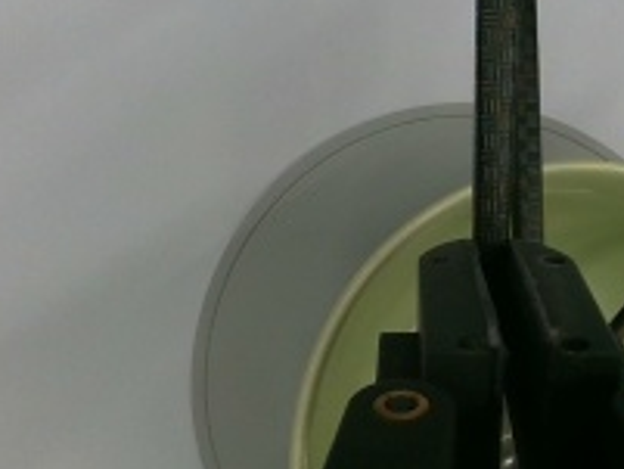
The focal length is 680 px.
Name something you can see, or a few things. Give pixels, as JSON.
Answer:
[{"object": "chopsticks", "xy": [495, 107]}]

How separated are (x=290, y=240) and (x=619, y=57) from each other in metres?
0.119

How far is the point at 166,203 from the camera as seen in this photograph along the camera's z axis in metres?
0.200

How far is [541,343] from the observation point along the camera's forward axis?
75 millimetres

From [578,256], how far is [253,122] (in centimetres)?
10.0

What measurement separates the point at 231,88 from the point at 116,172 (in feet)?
0.130

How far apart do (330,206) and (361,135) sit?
2.3 cm

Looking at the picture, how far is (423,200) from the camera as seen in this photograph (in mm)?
197

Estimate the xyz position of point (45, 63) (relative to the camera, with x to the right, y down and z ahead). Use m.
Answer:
(-0.072, -0.047, 0.203)

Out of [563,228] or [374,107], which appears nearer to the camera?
[563,228]

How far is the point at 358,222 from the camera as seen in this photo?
19.7 cm

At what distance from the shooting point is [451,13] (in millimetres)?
204

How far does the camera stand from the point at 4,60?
0.204 meters

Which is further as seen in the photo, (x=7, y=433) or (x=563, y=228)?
(x=7, y=433)

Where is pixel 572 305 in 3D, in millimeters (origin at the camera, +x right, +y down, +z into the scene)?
(33, 9, 80)

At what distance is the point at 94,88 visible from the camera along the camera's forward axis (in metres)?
0.203

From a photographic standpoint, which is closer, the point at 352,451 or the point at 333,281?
the point at 352,451

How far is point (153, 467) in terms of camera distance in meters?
0.195
